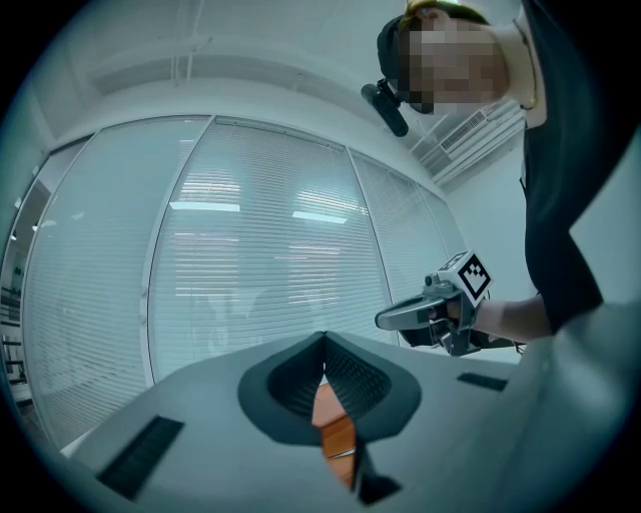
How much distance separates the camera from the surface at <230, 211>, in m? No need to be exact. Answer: It's 0.60 meters away.
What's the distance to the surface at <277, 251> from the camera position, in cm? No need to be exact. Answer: Maybe 64 centimeters.
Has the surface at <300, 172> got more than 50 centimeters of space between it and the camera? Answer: yes
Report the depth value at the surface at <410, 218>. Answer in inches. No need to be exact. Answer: Approximately 49 inches.
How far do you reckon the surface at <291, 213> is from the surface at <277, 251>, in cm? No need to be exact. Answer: About 22 centimeters, straight-line.
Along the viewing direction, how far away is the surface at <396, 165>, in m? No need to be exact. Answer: Approximately 1.52 meters.
